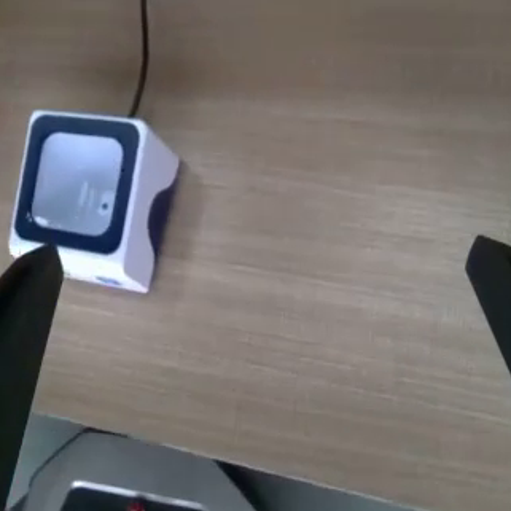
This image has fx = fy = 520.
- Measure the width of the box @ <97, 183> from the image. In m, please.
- Approximately 0.105 m
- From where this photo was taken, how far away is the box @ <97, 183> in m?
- Approximately 0.353 m
